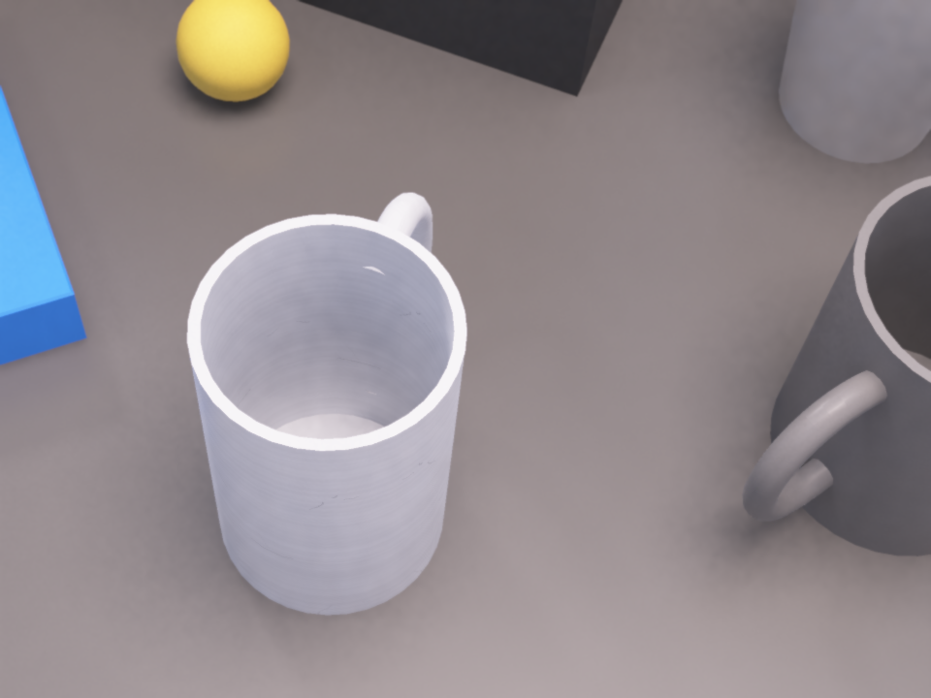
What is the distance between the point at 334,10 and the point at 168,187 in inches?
3.98

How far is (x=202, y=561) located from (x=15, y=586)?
0.055 metres

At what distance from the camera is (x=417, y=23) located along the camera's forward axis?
555mm

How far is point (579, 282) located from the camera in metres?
0.511

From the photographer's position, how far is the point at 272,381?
444mm

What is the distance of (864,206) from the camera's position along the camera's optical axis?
537 millimetres

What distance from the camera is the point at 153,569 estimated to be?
0.447m

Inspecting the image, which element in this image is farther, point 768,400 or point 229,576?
point 768,400

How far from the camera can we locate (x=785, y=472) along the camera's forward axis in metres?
0.404

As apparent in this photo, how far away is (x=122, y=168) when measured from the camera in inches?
20.62

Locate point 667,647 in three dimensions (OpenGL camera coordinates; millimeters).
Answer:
(60, -89, -445)

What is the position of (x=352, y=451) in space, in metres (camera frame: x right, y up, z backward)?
(-0.027, -0.024, -0.355)

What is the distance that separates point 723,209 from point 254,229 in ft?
0.544

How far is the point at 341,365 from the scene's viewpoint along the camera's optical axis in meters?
0.448

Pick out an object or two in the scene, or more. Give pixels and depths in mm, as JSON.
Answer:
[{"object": "mug", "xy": [878, 385], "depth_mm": 402}]

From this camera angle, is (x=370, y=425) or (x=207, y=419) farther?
(x=370, y=425)

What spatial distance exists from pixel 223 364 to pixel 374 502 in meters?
0.061

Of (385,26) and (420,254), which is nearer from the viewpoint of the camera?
(420,254)
